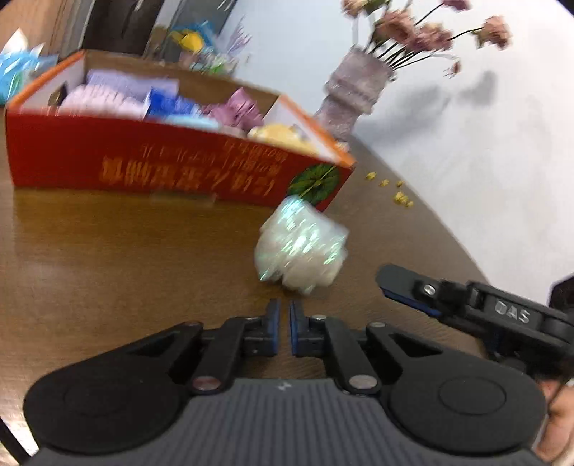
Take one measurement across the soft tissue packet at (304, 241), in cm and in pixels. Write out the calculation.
Real size ≈ 5.3 cm
Edge pixels: (281, 279), (322, 214)
Apparent size = √((322 - 281)² + (279 - 214)²) = 77 px
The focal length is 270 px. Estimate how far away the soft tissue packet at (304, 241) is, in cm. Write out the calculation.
Depth = focal length × real size / apparent size = 270 × 5.3 / 77 = 18.6 cm
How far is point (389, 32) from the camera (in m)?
0.352
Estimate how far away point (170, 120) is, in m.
0.158
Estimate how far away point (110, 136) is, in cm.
14.3
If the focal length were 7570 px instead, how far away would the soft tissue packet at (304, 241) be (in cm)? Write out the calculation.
Depth = focal length × real size / apparent size = 7570 × 5.3 / 77 = 521.1 cm
